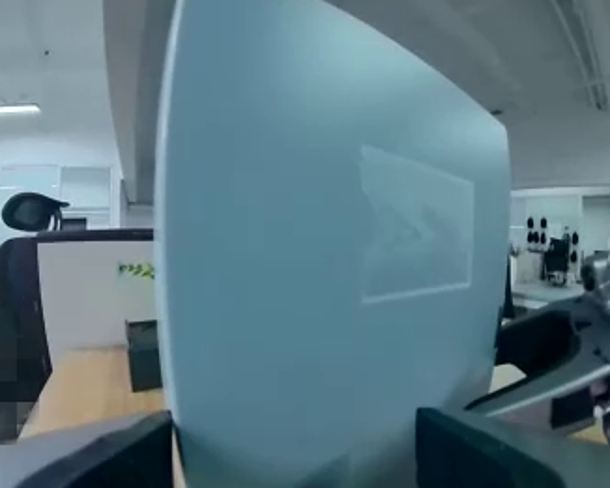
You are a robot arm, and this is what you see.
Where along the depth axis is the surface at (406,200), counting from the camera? 10.9 centimetres
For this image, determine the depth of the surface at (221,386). 7.2 centimetres
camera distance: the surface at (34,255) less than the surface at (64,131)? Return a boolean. true
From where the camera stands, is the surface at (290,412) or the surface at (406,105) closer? the surface at (290,412)
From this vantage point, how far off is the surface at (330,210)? 9.3 centimetres
